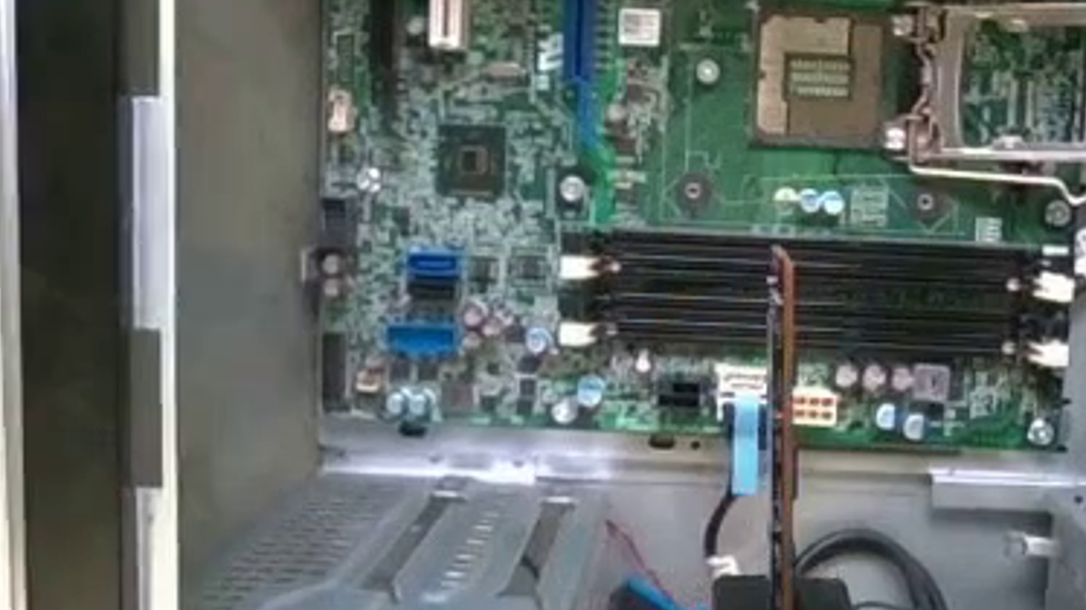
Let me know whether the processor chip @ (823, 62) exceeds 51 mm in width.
No.
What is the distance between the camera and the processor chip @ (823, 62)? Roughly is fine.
14 in.
